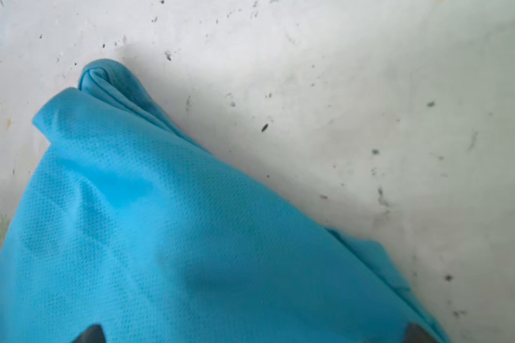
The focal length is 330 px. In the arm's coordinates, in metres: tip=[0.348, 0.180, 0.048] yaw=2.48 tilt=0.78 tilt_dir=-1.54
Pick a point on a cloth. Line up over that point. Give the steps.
Cloth: at (108, 233)
Spot straight below the gripper: (301, 303)
Error right in the image ≈ -0.075 m
Error up in the image ≈ 0.024 m
Image right, in the arm's axes = (cos(yaw), sin(yaw)) = (cos(2.48), sin(2.48)) = (-0.789, 0.614)
Image up, in the arm's axes = (-sin(yaw), cos(yaw)) = (-0.614, -0.789)
Move = error right × image right + error up × image up = -0.075 × (-0.789, 0.614) + 0.024 × (-0.614, -0.789) = (0.044, -0.065) m
Goal = tip + move = (0.348, 0.180) + (0.044, -0.065) = (0.392, 0.115) m
Distance to move = √(0.044² + (-0.065)²) = 0.078 m
Lined up already (within 0.02 m)? 0.078 ≥ 0.02, so no
